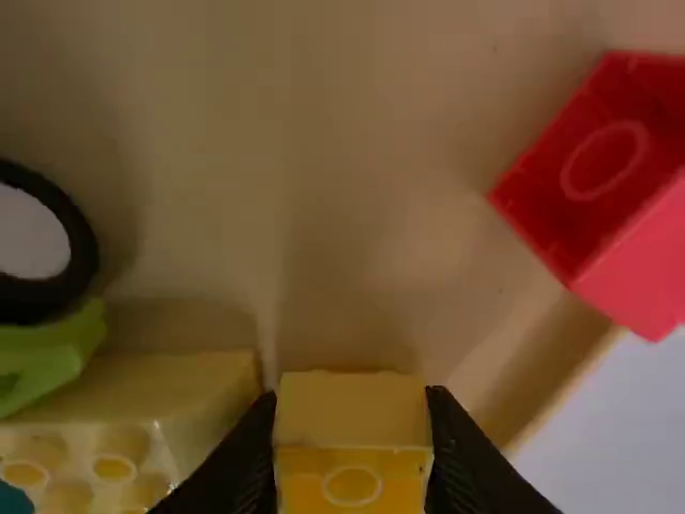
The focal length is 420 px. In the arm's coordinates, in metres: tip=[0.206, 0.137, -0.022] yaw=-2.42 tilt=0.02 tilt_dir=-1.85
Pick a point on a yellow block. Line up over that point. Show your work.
Yellow block: at (352, 419)
Spot straight below the gripper: (353, 412)
Gap right in the picture ≈ 0.000 m
Gap up in the picture ≈ 0.012 m
Picture right, in the arm's axes = (cos(yaw), sin(yaw)) = (cos(-2.42), sin(-2.42)) = (-0.751, -0.661)
Picture up, in the arm's axes = (-sin(yaw), cos(yaw)) = (0.661, -0.751)
Move = gap right * picture right + gap up * picture up = 0.000 * (-0.751, -0.661) + 0.012 * (0.661, -0.751) = (0.008, -0.009) m
Target = tip + move = (0.206, 0.137) + (0.008, -0.009) = (0.214, 0.128) m
Distance to move = sqrt(0.008^2 + (-0.009)^2) = 0.012 m
Already lined up (within 0.02 m)? 0.012 < 0.02, so yes
